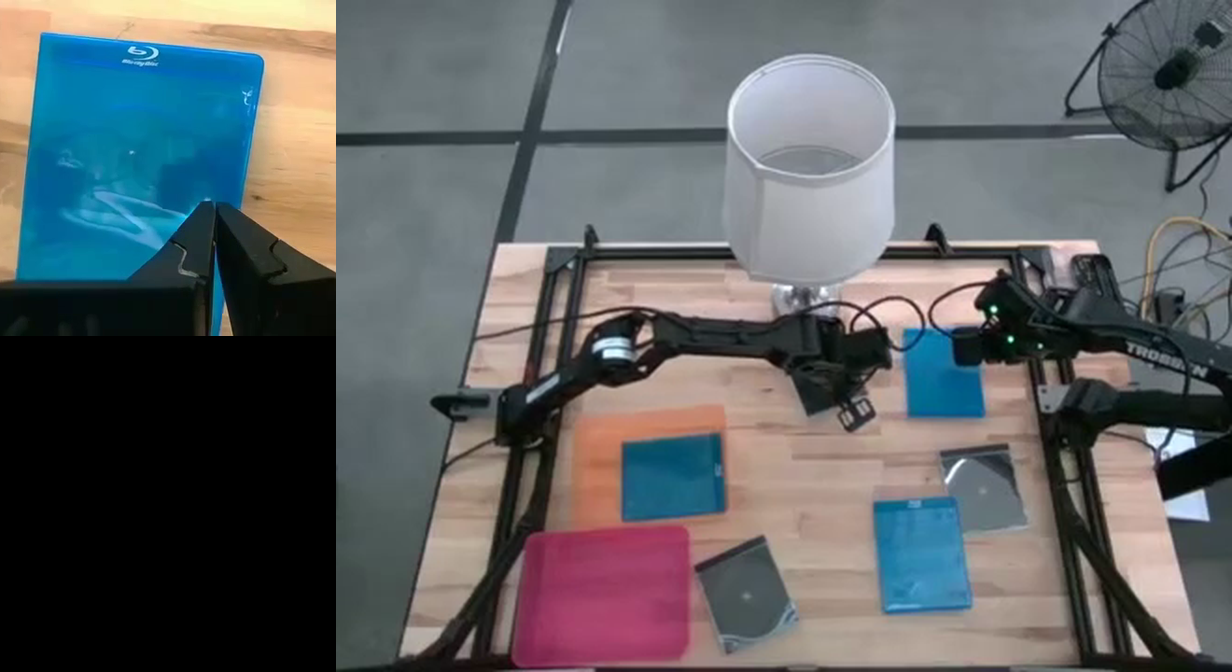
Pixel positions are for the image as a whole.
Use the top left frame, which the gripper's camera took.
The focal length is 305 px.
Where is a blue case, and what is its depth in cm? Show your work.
Pixel: (138, 150)
Edge pixels: (28, 155), (245, 177)
Apparent size = √((245 - 28)² + (177 - 155)²) = 218 px
True size ≈ 13.7 cm
Depth = focal length · true size / apparent size = 305 · 13.7 / 218 = 19.2 cm
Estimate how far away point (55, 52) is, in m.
0.18
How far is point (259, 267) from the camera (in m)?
0.06
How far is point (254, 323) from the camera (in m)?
0.06
